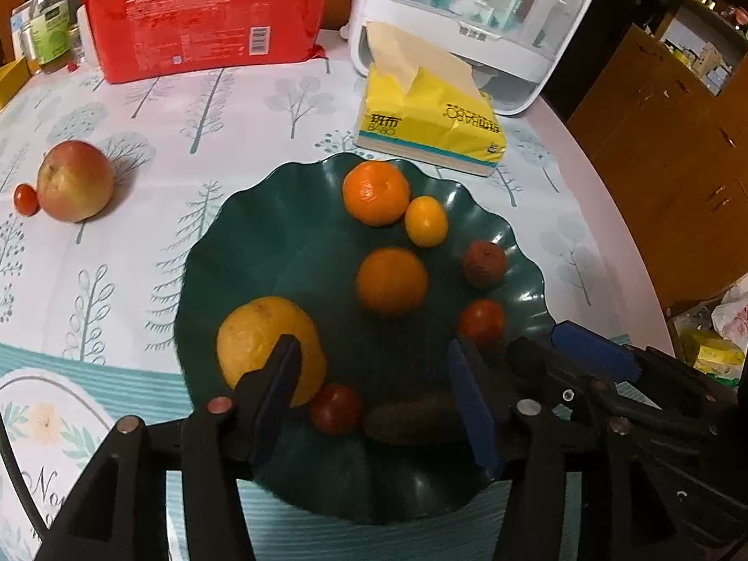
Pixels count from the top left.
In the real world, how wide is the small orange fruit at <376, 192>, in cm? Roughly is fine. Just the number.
5

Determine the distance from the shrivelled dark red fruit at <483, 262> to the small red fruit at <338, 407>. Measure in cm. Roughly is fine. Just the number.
13

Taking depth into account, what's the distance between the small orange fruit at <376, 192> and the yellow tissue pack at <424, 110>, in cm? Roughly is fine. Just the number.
10

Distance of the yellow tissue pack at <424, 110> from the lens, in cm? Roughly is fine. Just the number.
25

